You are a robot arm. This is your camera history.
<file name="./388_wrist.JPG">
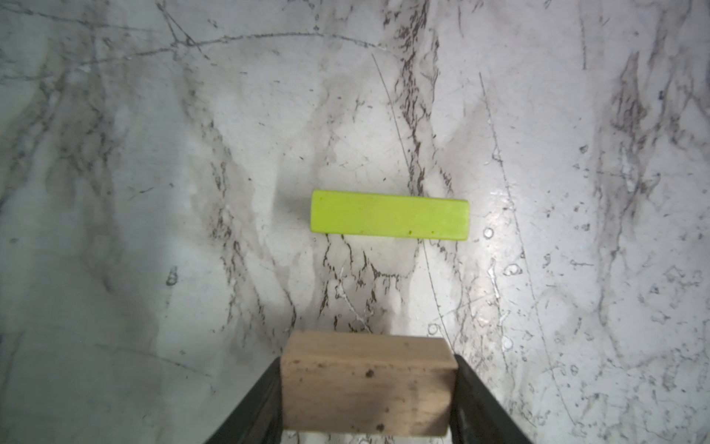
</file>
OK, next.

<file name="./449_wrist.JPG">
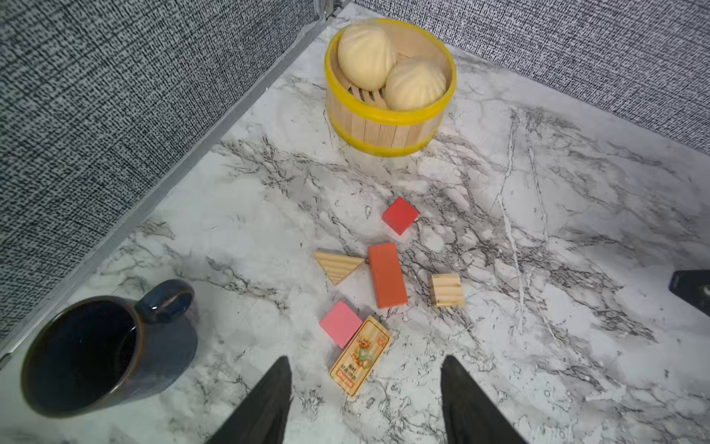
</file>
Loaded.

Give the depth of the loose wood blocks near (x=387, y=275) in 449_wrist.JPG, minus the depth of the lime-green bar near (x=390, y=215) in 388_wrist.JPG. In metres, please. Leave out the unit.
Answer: 0.161
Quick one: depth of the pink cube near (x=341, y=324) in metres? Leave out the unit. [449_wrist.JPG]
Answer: 0.233
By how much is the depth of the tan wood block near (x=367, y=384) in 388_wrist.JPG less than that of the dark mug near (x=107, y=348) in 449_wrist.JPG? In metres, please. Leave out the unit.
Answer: 0.111
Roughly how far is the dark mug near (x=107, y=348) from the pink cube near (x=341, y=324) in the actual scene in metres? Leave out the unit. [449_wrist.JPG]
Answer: 0.183
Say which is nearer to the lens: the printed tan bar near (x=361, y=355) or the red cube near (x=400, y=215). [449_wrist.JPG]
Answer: printed tan bar
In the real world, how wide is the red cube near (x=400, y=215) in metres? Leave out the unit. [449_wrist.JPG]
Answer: 0.031
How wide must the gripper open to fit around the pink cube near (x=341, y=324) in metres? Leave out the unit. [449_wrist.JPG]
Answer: 0.030
